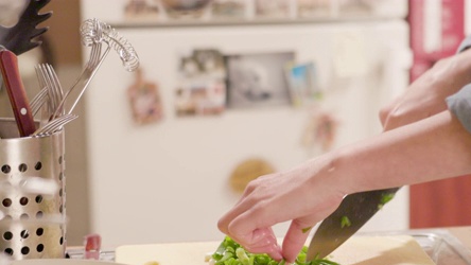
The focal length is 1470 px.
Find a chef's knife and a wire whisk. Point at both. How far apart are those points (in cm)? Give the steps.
Chef's knife: pixel (347, 221), depth ~ 163.2 cm
Wire whisk: pixel (96, 59), depth ~ 149.5 cm
Difference in the image plane ~ 30.6 cm
Depth difference = 163.2 - 149.5 = 13.7 cm
Total distance = sqrt(difference in the image plane**2 + depth difference**2) = sqrt(30.6**2 + 13.7**2) = 33.5 cm
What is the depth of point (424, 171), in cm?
142.3
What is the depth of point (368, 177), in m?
1.448
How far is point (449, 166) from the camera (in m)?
1.420
